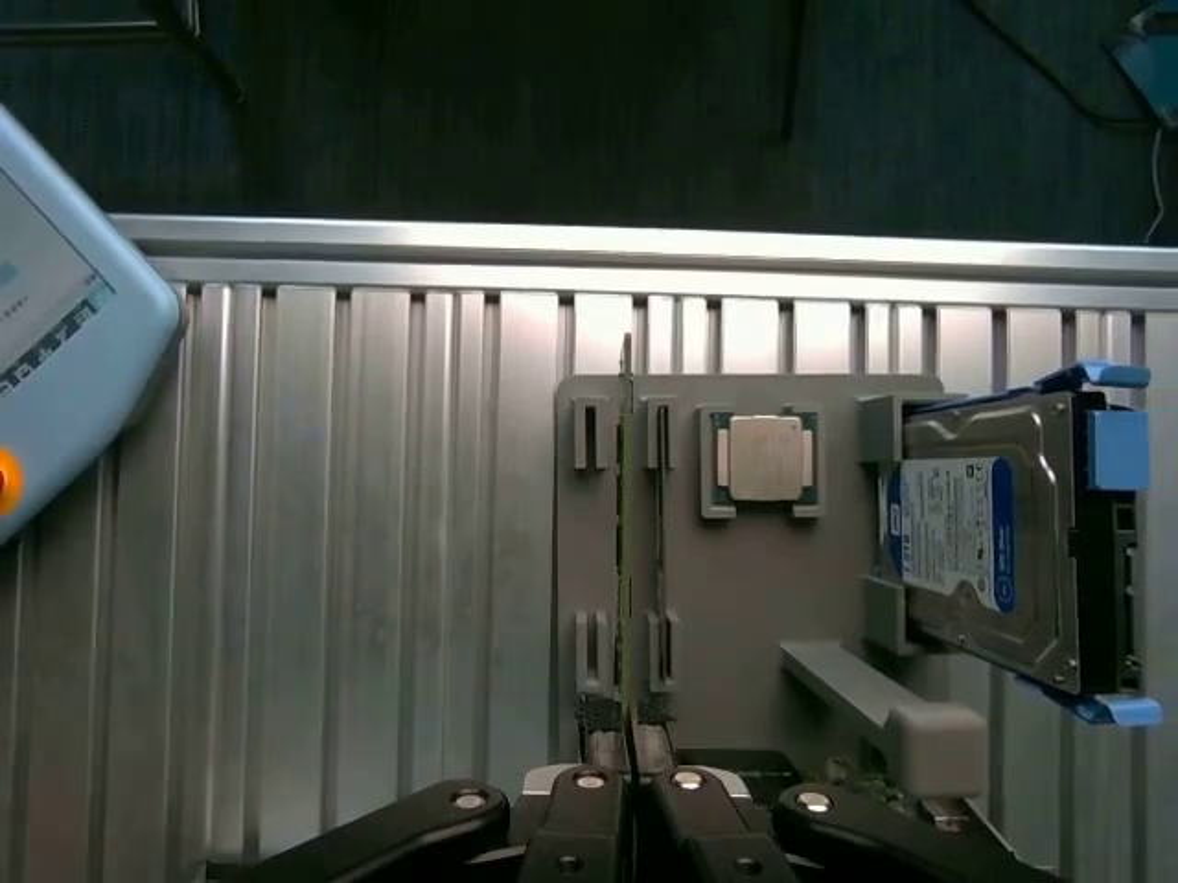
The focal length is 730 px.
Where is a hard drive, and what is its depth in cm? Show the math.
Position in the image: (1007, 534)
Endpoints: (1009, 667), (1013, 393)
Span in the image = sqrt((1013 - 1009)**2 + (667 - 393)**2) = 274 px
Physical span ~ 10.3 cm
Depth = focal length * physical span / span in the image = 730 * 10.3 / 274 = 27.4 cm
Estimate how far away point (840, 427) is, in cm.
38.5
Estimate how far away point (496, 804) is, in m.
0.10
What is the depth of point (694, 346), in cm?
39.2
